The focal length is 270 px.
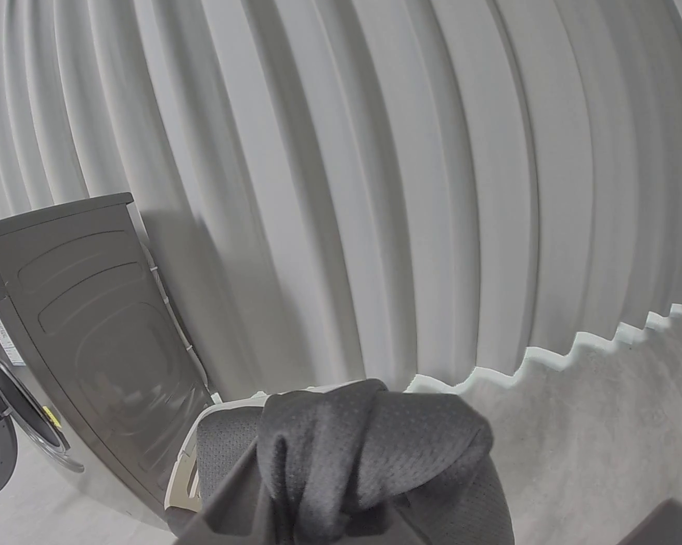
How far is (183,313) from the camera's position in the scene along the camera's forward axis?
0.761 m

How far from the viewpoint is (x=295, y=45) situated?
1.880 feet

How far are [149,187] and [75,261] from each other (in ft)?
1.208

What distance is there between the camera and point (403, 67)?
23.04 inches

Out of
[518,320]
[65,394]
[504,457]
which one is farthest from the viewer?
[518,320]

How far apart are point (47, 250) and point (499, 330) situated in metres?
1.184

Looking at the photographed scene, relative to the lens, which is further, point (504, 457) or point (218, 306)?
point (218, 306)

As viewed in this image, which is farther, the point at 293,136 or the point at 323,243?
the point at 323,243

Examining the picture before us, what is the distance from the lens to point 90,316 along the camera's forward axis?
1.297 ft

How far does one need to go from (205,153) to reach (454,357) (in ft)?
3.156

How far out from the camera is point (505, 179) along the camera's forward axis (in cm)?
66.4

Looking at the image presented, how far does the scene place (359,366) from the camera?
2.977 feet

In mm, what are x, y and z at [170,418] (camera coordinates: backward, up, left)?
(-547, -380, 429)

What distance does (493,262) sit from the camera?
76.2 centimetres

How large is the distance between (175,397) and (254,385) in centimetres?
39.9

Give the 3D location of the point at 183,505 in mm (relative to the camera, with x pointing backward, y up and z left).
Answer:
(-293, -380, 239)

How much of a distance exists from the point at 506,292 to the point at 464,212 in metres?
0.285

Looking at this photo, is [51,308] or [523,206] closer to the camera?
[51,308]

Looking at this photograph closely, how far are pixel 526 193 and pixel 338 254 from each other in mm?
542

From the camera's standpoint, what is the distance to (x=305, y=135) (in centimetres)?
66.4

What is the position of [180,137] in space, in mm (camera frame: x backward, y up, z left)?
(-626, 390, 430)

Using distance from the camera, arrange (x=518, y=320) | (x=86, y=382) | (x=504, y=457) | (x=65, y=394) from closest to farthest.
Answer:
(x=65, y=394) < (x=86, y=382) < (x=504, y=457) < (x=518, y=320)

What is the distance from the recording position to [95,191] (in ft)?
2.117
